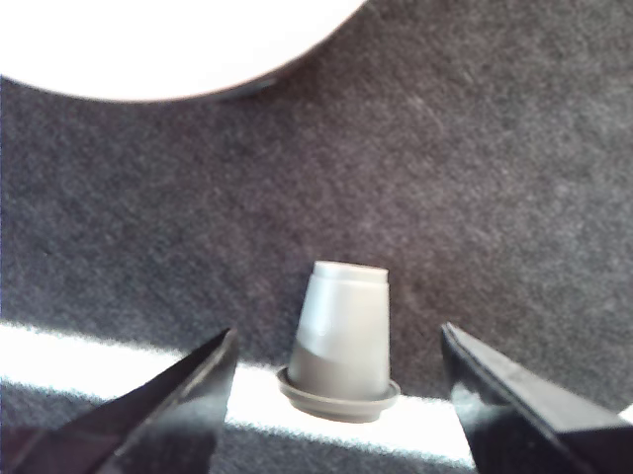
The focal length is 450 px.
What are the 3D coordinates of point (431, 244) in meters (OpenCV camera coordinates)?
(0.037, 0.003, 0.146)

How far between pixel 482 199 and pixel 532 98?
0.034m

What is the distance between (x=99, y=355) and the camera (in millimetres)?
145

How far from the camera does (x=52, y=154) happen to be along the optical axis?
13.0 centimetres

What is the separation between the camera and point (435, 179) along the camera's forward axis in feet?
0.465

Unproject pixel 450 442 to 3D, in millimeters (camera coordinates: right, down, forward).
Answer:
(48, 76, 164)

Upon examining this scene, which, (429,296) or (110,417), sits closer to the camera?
(110,417)

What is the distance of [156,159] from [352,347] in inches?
3.10

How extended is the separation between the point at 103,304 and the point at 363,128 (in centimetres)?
9.8

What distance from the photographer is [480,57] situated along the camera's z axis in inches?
5.30

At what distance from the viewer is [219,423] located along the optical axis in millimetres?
114

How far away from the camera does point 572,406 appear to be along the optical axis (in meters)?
0.083

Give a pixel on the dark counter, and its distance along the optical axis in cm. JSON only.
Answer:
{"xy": [515, 177], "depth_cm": 14.4}

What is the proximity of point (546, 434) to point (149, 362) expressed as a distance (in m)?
0.117

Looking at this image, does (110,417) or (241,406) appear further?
(241,406)

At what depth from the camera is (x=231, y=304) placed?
0.145 m

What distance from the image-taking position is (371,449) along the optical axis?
162 millimetres
